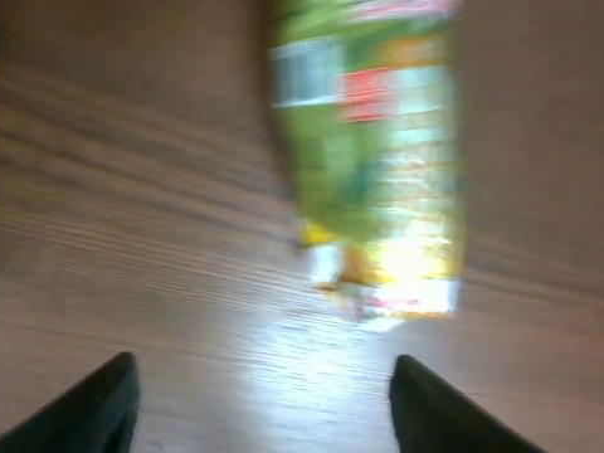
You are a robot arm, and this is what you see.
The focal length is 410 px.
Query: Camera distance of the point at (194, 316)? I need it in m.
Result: 0.192 meters
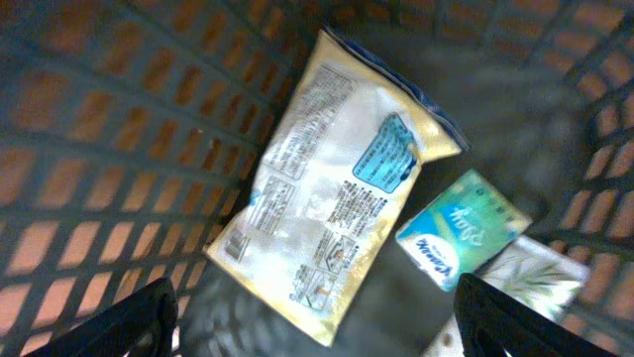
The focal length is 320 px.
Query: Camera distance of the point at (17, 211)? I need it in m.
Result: 0.148 meters
